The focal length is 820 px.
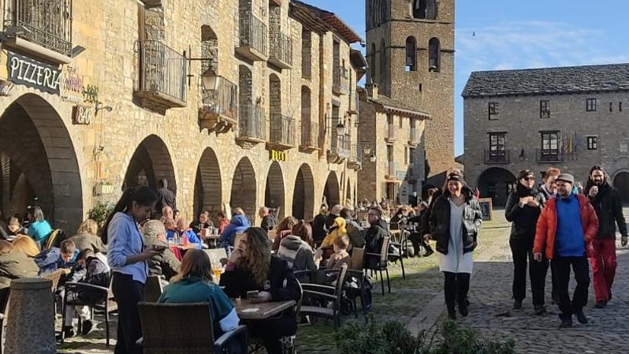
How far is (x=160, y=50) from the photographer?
15.1 metres

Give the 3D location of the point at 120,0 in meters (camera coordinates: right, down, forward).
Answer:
(-3.23, -2.94, 13.72)

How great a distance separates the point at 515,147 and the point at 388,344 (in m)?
56.6

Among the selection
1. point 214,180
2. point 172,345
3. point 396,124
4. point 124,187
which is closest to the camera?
point 172,345

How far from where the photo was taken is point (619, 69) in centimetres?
6021

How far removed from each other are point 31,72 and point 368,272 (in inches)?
285

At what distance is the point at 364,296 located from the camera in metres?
10.0

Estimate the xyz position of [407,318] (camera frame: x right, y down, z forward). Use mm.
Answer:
(1091, 1657, 9552)

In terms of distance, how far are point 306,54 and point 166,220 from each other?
19.0 m

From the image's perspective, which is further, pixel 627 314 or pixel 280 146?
pixel 280 146

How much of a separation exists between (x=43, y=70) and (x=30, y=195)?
6348 mm

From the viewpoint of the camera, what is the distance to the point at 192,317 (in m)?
4.87

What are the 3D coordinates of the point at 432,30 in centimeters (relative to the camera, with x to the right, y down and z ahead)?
(828, -1030, 5751)

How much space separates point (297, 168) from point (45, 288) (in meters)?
21.6

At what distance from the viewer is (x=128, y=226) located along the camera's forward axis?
592cm

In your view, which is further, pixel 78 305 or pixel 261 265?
pixel 78 305

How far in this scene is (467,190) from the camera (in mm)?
9388

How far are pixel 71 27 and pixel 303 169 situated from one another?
17454 millimetres

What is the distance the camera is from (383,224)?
14.5m

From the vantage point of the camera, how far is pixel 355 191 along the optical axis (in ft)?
131

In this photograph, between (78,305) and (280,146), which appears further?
(280,146)

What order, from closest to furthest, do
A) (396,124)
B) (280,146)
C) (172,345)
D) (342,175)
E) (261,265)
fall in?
(172,345), (261,265), (280,146), (342,175), (396,124)

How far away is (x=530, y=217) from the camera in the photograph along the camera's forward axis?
388 inches
